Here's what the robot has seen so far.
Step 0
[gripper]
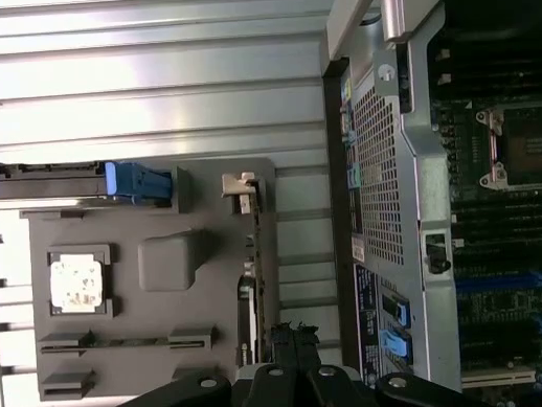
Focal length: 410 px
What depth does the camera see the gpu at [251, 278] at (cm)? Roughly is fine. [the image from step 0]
30 cm
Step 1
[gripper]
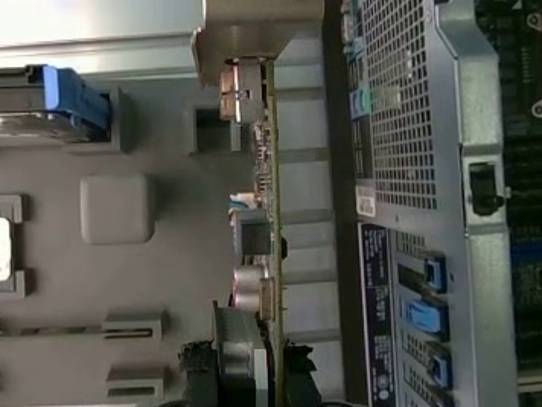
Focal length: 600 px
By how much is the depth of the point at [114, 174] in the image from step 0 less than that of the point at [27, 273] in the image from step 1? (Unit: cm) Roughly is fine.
17 cm
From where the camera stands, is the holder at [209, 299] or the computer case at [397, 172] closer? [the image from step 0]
the computer case
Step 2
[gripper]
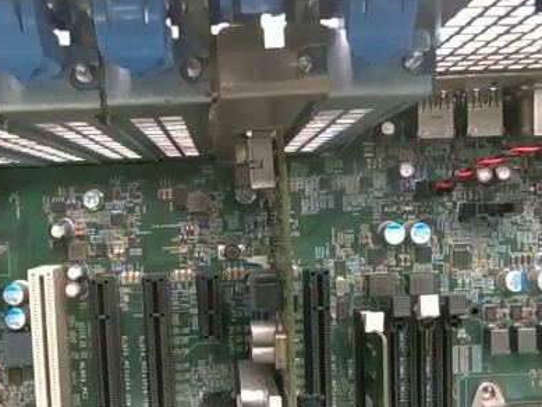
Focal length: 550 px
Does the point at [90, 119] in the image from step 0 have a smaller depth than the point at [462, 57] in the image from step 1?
no
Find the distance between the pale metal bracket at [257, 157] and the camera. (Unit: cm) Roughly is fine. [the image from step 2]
15 cm
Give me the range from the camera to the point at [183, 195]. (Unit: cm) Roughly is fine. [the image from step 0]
34 cm
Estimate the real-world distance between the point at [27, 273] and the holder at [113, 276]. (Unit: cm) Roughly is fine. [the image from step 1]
5 cm
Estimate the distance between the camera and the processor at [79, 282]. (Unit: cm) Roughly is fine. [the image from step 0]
35 cm
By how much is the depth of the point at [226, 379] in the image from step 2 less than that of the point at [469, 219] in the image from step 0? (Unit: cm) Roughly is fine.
14 cm
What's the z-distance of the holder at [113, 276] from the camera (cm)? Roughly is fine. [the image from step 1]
38 cm
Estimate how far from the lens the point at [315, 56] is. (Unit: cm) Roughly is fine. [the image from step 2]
10 cm
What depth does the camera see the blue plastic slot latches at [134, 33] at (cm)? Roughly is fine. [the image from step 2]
9 cm
